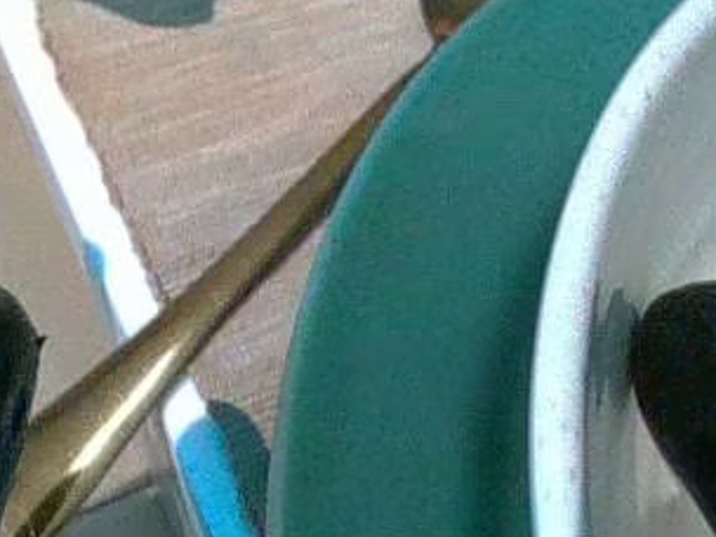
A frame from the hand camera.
Guess how far the point at [535, 12] is from the lens.
[A] 13.6 cm [B] 24.3 cm [C] 78.3 cm [D] 43.7 cm
Answer:
[A]
distance camera the point at [476, 180]
[A] 6.7 cm [B] 12.3 cm [C] 41.4 cm [D] 22.6 cm
Answer:
[B]
How far away from the viewer does the point at [215, 100] sit?
[A] 24.4 cm [B] 36.3 cm [C] 53.9 cm [D] 16.4 cm
Answer:
[D]
For this image, determine the depth of the point at [618, 116].
[A] 13.1 cm [B] 9.0 cm
Answer:
[B]
